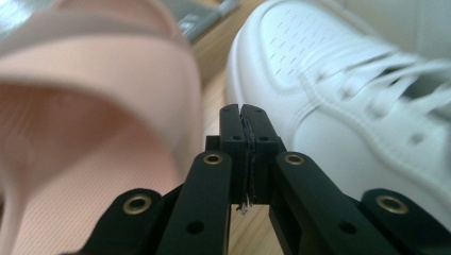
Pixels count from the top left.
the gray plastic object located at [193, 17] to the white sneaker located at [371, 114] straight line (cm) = 19
